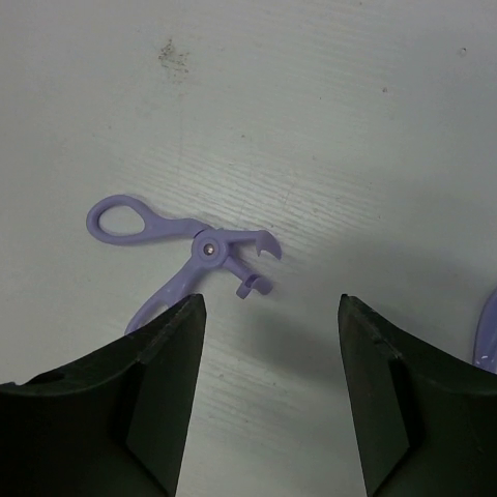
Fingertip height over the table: 46 mm.
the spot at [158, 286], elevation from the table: 0 mm.
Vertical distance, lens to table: 195 mm.
